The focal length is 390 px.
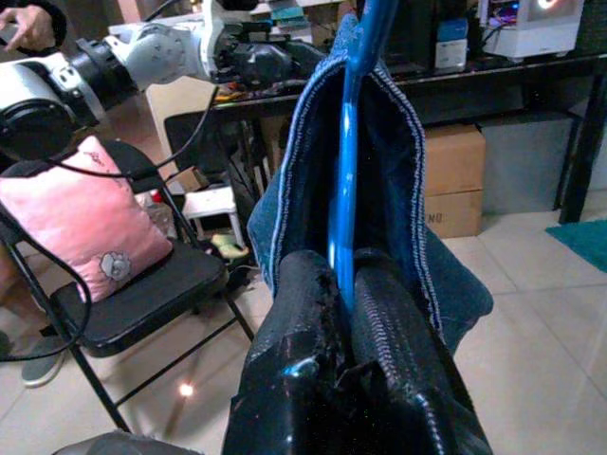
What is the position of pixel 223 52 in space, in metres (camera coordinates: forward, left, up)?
(0.366, 0.076, 0.162)

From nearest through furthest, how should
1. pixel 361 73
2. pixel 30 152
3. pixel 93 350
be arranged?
pixel 361 73, pixel 30 152, pixel 93 350

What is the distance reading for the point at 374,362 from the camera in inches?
2.37

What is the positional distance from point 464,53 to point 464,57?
0.043 ft

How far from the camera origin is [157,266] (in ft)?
3.37

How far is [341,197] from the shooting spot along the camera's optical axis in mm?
92

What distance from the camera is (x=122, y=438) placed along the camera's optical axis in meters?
0.37

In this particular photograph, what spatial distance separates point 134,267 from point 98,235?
0.387 ft

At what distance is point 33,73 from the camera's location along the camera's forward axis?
0.32 meters

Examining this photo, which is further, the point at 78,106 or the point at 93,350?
the point at 93,350

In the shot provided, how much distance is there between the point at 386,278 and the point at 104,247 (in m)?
0.99

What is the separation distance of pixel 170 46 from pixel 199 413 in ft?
3.29

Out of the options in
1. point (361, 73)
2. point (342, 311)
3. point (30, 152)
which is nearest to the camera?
point (342, 311)

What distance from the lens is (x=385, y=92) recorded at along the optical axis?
107 millimetres

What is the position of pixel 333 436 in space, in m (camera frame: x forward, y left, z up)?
(0.058, -0.005, -0.033)

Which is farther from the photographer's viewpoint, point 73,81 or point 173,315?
point 173,315

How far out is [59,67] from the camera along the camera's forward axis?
32.9 centimetres

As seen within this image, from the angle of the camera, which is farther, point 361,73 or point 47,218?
point 47,218

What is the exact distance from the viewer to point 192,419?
41.17 inches

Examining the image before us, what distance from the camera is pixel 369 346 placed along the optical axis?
0.06 metres

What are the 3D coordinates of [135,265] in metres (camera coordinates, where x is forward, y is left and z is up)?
(0.975, 0.428, -0.113)

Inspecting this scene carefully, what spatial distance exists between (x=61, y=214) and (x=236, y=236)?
2.564ft

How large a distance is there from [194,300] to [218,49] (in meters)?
0.69
